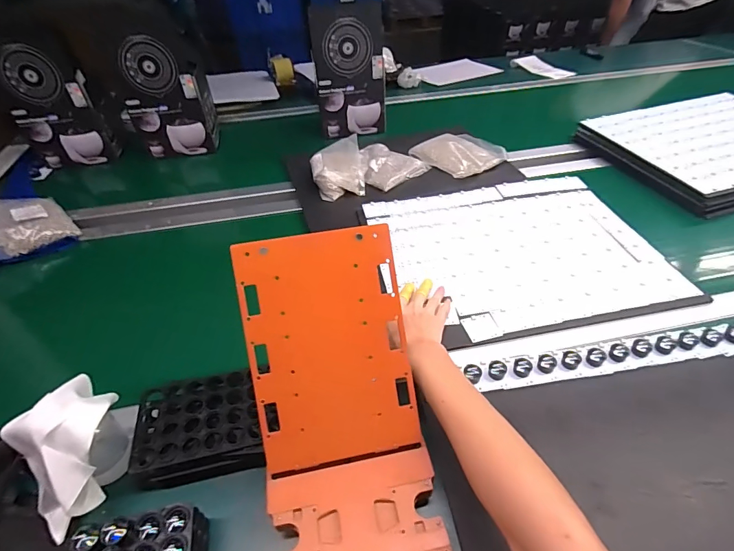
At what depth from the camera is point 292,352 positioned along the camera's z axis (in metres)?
0.402

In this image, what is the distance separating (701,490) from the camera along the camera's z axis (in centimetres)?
40.0

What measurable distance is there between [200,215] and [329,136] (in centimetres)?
41.9

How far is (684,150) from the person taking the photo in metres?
0.860

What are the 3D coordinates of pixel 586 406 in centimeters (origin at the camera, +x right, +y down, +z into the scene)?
(26.8, 16.0, 48.2)

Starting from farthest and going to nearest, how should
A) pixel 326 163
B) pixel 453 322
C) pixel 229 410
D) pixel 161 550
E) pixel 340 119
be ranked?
pixel 340 119 → pixel 326 163 → pixel 453 322 → pixel 229 410 → pixel 161 550

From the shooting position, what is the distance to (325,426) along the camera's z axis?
0.406m

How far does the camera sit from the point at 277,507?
386mm

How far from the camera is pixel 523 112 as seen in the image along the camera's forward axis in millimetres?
2530

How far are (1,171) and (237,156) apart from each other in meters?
0.558

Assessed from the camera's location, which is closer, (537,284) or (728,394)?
(728,394)

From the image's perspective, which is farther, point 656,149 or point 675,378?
point 656,149

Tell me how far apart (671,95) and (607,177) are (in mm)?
1694

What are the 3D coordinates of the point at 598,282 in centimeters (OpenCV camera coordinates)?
(37.4, 1.1, 64.4)

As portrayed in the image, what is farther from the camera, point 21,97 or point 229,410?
point 21,97

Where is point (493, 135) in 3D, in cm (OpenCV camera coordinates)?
(84.4, -92.8, 267.4)

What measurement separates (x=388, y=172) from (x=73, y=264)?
0.660m

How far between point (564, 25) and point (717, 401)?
247.8cm

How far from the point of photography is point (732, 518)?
385mm

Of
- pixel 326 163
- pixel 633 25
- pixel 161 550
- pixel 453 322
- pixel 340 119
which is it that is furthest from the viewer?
pixel 633 25

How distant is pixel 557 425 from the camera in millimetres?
473

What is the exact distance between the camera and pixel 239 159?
1.086 meters

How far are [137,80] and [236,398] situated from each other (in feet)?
2.647
